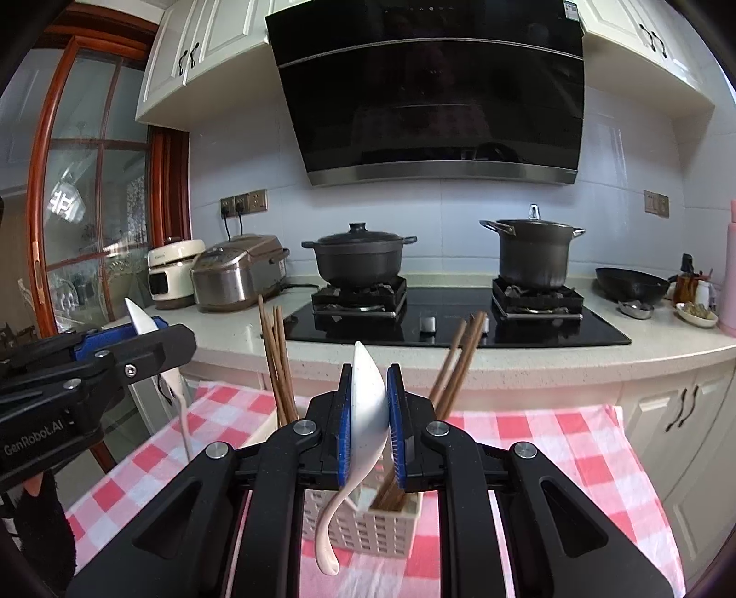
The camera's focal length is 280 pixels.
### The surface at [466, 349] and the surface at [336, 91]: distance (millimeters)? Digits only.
798

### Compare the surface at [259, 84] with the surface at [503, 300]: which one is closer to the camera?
surface at [503, 300]

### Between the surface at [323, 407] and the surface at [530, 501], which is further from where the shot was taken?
surface at [323, 407]

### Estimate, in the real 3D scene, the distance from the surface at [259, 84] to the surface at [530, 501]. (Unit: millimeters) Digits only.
1222

